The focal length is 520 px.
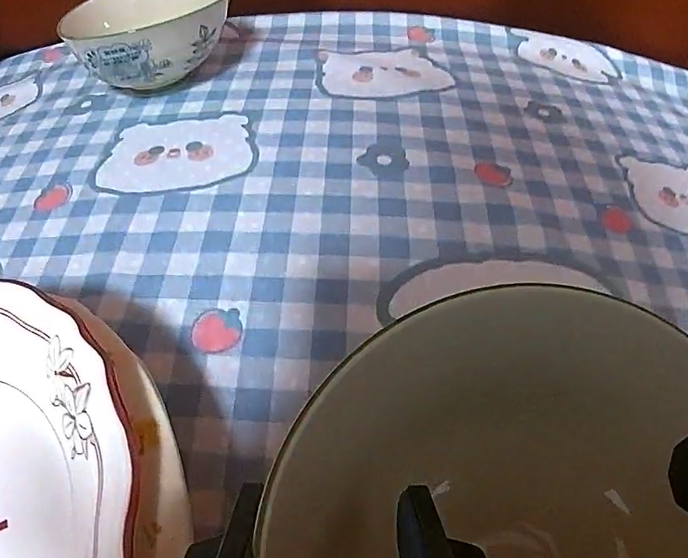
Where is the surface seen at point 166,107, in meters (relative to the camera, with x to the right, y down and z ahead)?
(-0.122, -0.125, 0.336)

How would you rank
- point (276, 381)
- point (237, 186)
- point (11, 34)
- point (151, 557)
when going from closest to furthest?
point (151, 557) → point (276, 381) → point (237, 186) → point (11, 34)

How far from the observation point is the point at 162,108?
0.335 m

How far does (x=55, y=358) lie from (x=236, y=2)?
39.4cm

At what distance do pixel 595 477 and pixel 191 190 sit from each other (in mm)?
242

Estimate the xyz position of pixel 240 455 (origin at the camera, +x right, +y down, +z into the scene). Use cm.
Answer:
(-3.9, 6.6, 18.5)

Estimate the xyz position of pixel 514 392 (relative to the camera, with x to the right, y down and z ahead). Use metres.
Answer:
(0.043, 0.028, 0.124)

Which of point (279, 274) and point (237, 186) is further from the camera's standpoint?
point (237, 186)

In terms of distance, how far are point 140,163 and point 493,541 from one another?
0.913 feet

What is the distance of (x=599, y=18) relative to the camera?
0.406 meters

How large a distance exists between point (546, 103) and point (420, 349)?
0.313 metres

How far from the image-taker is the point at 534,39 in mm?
416

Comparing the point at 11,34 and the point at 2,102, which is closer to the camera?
the point at 2,102

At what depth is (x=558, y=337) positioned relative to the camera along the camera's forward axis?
0.394 feet

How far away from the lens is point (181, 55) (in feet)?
1.001

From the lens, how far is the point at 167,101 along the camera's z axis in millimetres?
340

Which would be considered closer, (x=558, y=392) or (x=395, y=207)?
(x=558, y=392)

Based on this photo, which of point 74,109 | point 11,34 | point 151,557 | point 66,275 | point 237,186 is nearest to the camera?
point 151,557

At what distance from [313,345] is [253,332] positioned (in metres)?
0.027

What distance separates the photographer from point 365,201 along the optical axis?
27.4 centimetres

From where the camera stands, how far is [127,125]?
32.3 centimetres

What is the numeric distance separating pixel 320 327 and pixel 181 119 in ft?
0.628

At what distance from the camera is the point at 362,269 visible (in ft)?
0.801
